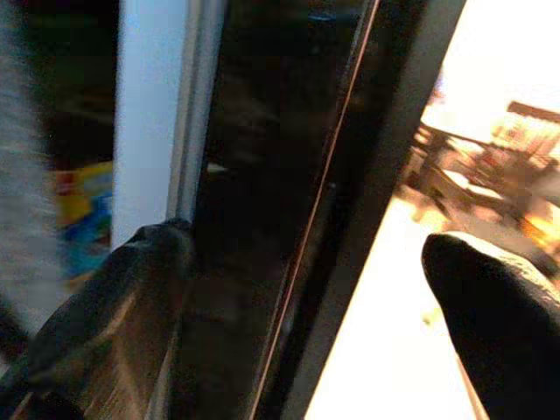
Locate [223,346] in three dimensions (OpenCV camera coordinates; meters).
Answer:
(-0.018, 0.044, 0.110)

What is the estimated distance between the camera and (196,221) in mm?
95

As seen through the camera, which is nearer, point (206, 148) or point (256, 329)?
point (206, 148)

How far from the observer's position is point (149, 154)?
9.1 cm

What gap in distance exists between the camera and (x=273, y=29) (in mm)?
74

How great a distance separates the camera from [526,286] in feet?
0.22

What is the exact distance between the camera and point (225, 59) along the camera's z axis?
7.8 centimetres

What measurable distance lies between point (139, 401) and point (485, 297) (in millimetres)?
72

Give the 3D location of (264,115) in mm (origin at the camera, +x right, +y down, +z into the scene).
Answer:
(-4, -21, 83)

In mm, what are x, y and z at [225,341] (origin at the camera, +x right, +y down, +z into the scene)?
(-17, 42, 109)

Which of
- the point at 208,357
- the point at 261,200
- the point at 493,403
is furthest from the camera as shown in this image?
the point at 208,357

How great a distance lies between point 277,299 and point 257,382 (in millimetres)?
37

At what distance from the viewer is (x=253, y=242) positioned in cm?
9.6

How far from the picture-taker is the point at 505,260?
76mm

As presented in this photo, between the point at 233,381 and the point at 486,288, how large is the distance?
3.33 inches

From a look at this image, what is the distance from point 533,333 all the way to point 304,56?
71 millimetres

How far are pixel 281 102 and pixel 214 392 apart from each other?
9.7 cm

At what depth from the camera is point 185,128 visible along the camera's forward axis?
8.6 cm

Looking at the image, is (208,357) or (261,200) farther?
(208,357)

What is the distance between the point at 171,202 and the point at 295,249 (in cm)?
3.6

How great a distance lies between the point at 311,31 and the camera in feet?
0.24

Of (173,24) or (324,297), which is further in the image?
(324,297)

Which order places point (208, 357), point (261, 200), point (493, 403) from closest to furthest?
point (493, 403), point (261, 200), point (208, 357)
